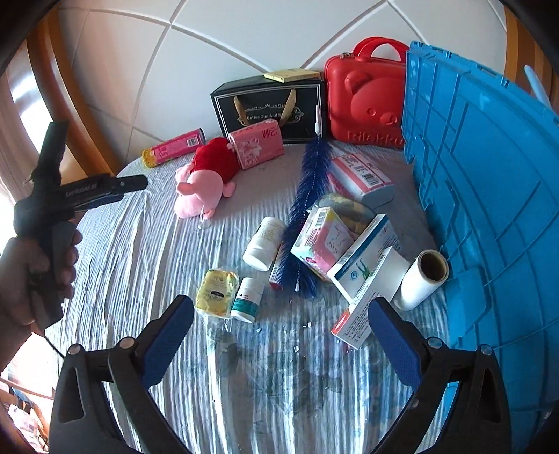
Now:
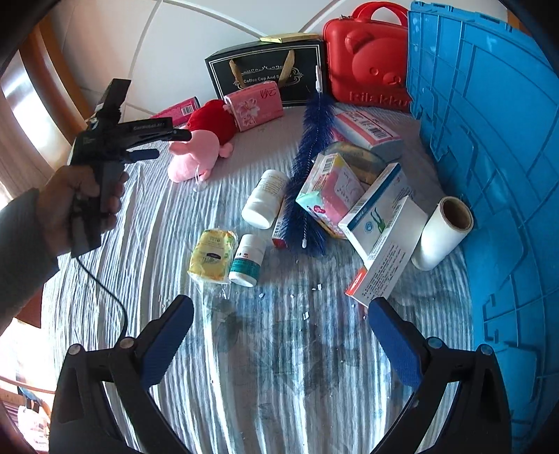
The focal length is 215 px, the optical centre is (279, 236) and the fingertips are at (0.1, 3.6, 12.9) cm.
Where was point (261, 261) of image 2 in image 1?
[259, 301]
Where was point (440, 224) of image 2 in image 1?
[417, 275]
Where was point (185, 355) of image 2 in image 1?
[190, 377]
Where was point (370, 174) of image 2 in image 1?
[359, 224]
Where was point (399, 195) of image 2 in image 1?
[384, 244]
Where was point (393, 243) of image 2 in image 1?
[375, 290]
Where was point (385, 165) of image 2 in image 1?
[374, 215]
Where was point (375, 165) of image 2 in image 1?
[364, 216]
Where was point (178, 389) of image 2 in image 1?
[182, 406]
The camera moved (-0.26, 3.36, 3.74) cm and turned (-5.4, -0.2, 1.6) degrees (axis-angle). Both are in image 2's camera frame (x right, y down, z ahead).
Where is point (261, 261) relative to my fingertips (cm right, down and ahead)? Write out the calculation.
Match in image 1: (259, 301)
Lens distortion: too large to triangulate
Depth ≈ 26.2 cm
Right of the camera = (x - centre x) * depth / focal length = (261 - 279) * 26.2 / 215 = -2.2 cm
Down from the camera = (y - centre y) * depth / focal length = (261 - 236) * 26.2 / 215 = 3.0 cm
Offset = (right, down, depth) - fingertips = (-2.2, 3.0, 26.2) - (0.1, 3.6, 12.9) = (-2.3, -0.6, 13.3) cm
Between the fingers? no
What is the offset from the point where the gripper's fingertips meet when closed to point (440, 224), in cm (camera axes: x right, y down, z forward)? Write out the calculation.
Match in image 1: (417, 275)
Lens distortion: too large to triangulate
Depth ≈ 16.9 cm
Right of the camera ≈ 16.0 cm
Down from the camera ≈ -1.2 cm
Offset = (right, down, depth) - fingertips = (16.0, -1.2, 16.9) - (0.1, 3.6, 12.9) = (15.9, -4.8, 4.0) cm
Between the fingers? no
